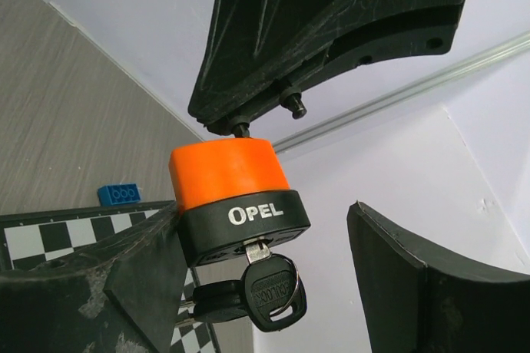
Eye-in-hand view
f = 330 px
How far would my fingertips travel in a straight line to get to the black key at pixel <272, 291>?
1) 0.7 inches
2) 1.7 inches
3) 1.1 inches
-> 2
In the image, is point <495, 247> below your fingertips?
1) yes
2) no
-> 1
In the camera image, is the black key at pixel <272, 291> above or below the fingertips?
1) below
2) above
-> 1
